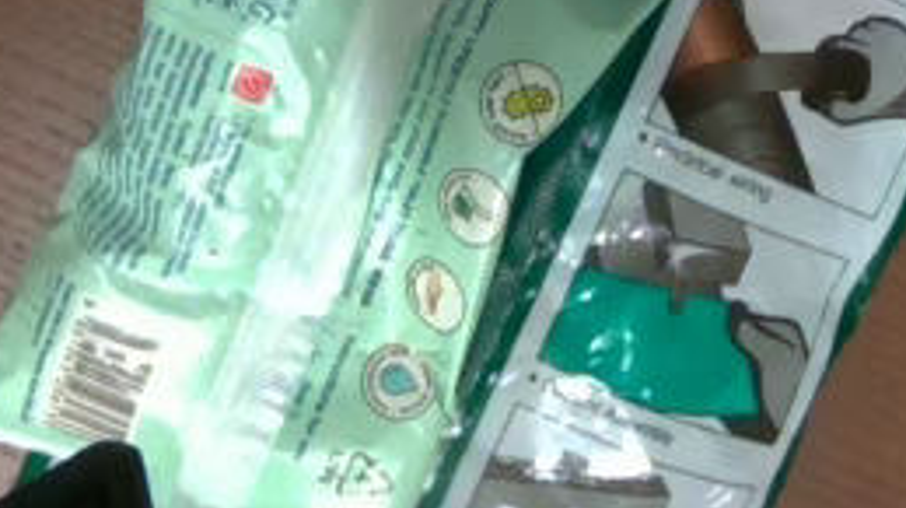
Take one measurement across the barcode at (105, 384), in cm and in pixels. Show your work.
Actual size ≈ 1.3 cm
Edges: (58, 367), (137, 396)
Size in the image = √((137 - 58)² + (396 - 367)²) = 84 px
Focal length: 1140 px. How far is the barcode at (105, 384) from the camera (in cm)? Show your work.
Depth = focal length · actual size / size in the image = 1140 · 1.3 / 84 = 17.6 cm
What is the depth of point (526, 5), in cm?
17.6
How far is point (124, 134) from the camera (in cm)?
17.8
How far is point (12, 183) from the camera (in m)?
0.21
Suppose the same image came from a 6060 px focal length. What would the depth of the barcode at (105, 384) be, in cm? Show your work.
Depth = focal length · actual size / size in the image = 6060 · 1.3 / 84 = 93.8 cm
